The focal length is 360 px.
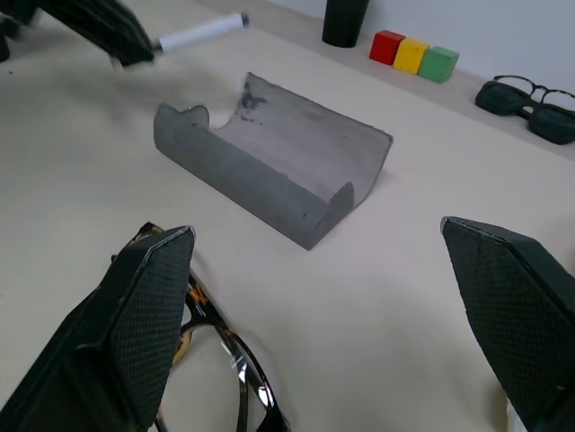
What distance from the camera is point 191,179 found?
252mm

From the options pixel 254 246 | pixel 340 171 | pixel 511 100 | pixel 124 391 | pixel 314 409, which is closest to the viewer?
pixel 124 391

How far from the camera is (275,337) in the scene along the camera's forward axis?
16.6cm

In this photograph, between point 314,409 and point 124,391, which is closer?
point 124,391

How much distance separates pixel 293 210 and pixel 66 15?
20.3cm

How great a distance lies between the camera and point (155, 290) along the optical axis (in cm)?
7.4

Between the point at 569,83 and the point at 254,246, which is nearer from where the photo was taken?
the point at 254,246

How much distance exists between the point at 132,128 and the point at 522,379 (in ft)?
0.981

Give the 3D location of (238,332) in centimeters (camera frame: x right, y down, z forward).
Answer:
(-1.9, 5.5, 16.5)

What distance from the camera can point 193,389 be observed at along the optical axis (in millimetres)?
145

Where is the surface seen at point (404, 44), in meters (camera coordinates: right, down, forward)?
(0.177, -0.242, 0.498)

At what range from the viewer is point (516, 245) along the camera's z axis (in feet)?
0.240

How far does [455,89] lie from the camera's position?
1.594 ft

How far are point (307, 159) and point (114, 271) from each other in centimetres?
23.3

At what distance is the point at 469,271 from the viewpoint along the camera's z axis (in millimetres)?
87

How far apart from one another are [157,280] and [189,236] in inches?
1.00

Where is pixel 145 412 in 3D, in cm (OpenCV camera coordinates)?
(-2.6, 3.8, 6.7)

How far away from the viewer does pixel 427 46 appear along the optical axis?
0.492 m

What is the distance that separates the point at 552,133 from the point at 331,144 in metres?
0.279

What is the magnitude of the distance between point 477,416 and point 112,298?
154 millimetres

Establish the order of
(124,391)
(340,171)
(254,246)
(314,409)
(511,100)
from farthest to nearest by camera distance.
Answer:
1. (511,100)
2. (340,171)
3. (254,246)
4. (314,409)
5. (124,391)

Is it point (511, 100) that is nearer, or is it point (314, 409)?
point (314, 409)

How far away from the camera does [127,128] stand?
29.1 cm
